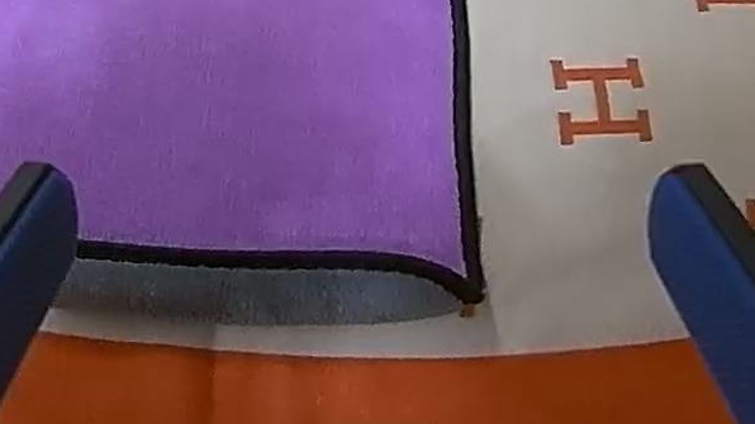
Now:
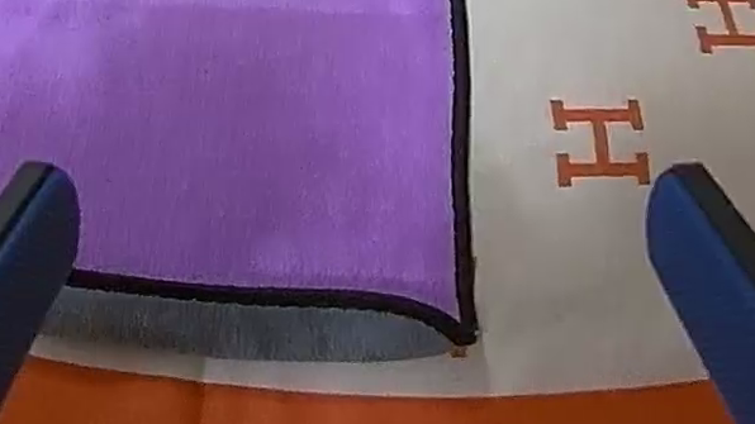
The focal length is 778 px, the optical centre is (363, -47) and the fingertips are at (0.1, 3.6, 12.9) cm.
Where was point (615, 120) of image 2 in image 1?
[615, 79]
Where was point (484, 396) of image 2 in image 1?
[494, 355]
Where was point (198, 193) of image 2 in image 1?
[203, 162]
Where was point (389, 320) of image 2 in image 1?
[397, 279]
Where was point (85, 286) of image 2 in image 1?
[94, 257]
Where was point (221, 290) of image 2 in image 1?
[229, 255]
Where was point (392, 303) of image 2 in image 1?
[399, 262]
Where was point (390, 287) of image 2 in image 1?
[398, 248]
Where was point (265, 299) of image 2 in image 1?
[273, 263]
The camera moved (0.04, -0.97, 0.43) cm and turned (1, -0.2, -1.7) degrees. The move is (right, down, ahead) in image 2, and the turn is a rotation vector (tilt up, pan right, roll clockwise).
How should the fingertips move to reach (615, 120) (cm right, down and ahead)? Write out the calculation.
In image 1: (615, 79)
Lens distortion: too large to triangulate
Depth by eye ≈ 36.1 cm
Right of the camera ≈ 12.3 cm
Down from the camera ≈ 8.2 cm
From the fingertips = (right, down, depth) - fingertips = (12.3, 8.2, 36.1) - (0.1, 3.6, 12.9) = (12.2, 4.6, 23.2) cm
Would the fingertips close on that exact spot? no
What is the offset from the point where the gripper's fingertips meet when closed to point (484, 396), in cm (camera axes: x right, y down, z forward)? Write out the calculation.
In image 1: (494, 355)
Lens distortion: too large to triangulate
Depth by eye ≈ 28.4 cm
Right of the camera ≈ 5.1 cm
Down from the camera ≈ 18.5 cm
From the fingertips = (right, down, depth) - fingertips = (5.1, 18.5, 28.4) - (0.1, 3.6, 12.9) = (5.0, 14.9, 15.5) cm
Would the fingertips close on that exact spot? no
